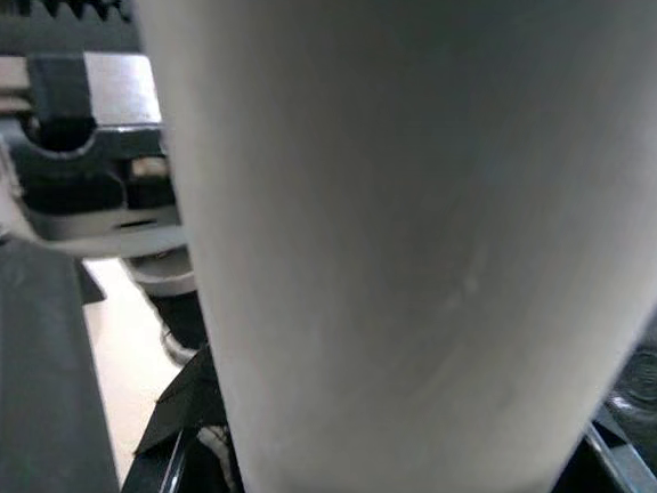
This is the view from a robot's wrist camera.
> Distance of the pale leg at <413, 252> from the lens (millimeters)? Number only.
43
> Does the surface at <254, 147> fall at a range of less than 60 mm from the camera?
Yep
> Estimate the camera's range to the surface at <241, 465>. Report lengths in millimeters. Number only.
66
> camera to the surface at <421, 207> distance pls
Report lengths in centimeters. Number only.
4.0
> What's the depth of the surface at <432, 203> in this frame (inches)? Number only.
1.6
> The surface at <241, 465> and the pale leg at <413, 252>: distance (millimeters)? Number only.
43
